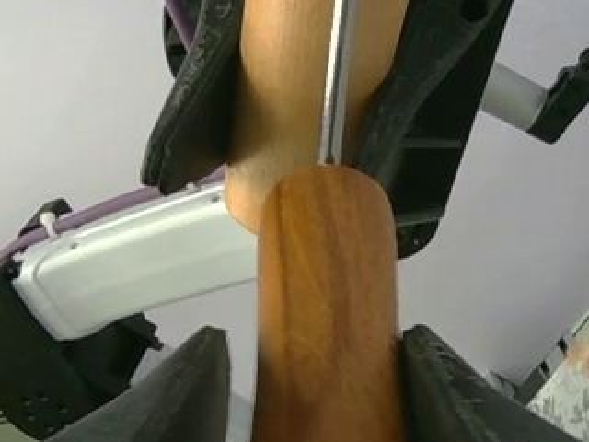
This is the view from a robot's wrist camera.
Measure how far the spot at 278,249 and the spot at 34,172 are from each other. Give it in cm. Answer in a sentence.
The distance of the spot at 278,249 from the spot at 34,172 is about 70.0 cm.
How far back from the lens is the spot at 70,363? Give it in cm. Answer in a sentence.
In camera coordinates, the spot at 70,363 has a depth of 47.0 cm.
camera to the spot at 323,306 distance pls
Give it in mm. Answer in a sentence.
The spot at 323,306 appears at a camera distance of 131 mm.
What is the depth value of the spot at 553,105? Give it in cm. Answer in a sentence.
The distance from the camera to the spot at 553,105 is 49.6 cm.
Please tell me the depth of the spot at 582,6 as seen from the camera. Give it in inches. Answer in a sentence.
Relative to the camera, the spot at 582,6 sits at a depth of 28.8 in.
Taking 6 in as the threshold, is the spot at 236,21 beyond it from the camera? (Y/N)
Y.
